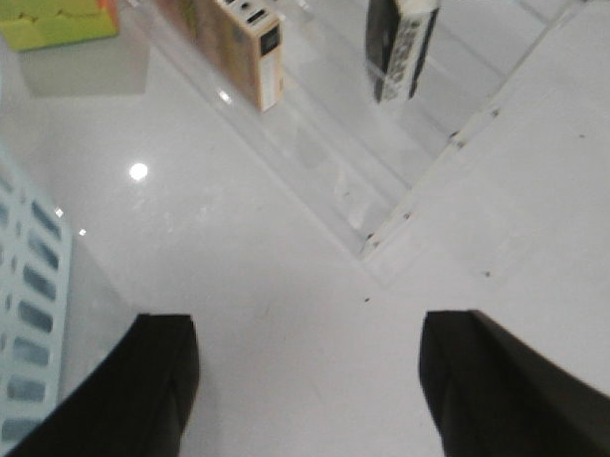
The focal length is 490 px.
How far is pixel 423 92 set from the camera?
16.04 inches

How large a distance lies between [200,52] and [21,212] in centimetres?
21.1

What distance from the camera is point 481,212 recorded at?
0.368m

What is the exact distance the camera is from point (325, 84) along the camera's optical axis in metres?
0.408

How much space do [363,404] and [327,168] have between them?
6.75 inches

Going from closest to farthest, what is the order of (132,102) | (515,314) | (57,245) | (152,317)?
(152,317), (57,245), (515,314), (132,102)

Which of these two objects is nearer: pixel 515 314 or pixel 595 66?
pixel 515 314

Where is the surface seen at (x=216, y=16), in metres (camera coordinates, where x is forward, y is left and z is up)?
(0.337, 0.061, 0.147)

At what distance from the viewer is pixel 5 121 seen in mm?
391

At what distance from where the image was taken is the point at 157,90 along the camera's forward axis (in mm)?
404

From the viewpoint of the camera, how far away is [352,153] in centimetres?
38.5

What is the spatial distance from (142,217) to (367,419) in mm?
211

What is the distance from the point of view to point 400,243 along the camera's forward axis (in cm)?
35.8

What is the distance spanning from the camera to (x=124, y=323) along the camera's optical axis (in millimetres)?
335

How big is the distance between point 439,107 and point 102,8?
0.283m

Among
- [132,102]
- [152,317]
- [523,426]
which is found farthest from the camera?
[132,102]

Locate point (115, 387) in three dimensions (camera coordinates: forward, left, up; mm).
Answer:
(87, 33, -28)

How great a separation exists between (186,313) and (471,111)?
273mm

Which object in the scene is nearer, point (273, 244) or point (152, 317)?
point (152, 317)

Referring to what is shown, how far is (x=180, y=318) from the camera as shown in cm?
10.9

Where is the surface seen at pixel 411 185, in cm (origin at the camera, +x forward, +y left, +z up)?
(37.5, -8.1, 3.3)

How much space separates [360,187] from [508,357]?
288 millimetres
